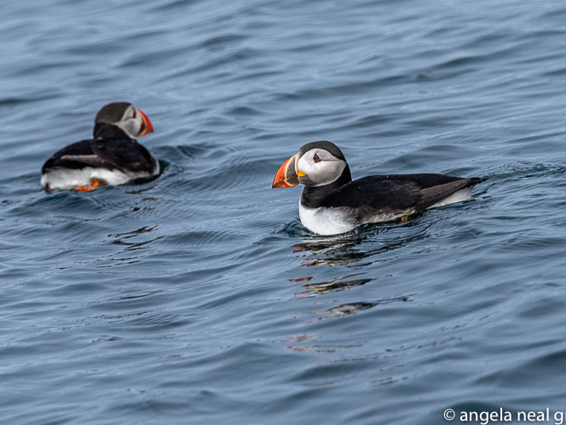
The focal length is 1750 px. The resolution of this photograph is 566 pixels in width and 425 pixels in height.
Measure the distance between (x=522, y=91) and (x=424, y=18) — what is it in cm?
821

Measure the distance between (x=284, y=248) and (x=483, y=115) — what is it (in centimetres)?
683

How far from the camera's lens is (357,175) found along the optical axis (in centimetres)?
1823

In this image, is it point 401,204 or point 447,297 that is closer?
point 447,297

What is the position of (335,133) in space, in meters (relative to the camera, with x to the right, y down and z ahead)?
(0.64, -0.96, 21.23)

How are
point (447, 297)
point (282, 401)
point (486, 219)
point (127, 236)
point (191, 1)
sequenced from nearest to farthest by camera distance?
point (282, 401), point (447, 297), point (486, 219), point (127, 236), point (191, 1)

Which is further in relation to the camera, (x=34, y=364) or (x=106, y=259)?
(x=106, y=259)

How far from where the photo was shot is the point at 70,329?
39.3ft

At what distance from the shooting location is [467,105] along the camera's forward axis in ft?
71.3

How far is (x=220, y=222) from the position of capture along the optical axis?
16516mm

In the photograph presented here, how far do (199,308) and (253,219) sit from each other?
412 centimetres

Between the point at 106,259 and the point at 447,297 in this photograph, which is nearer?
the point at 447,297

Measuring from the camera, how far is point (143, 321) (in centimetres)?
1196

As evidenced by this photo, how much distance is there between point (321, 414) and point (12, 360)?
3424mm

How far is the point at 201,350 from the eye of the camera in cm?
1059

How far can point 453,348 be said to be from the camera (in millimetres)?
9179

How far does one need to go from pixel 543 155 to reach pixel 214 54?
44.5 ft

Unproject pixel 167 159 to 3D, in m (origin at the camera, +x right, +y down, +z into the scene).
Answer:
(-1.44, -0.66, 21.75)

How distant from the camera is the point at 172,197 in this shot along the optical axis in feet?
61.5

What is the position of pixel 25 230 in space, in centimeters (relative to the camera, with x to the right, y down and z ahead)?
(-254, 18, 1722)

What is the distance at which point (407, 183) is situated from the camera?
45.8 ft

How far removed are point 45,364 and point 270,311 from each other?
162 cm

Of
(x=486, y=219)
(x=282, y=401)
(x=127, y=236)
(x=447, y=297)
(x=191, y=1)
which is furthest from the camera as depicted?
(x=191, y=1)
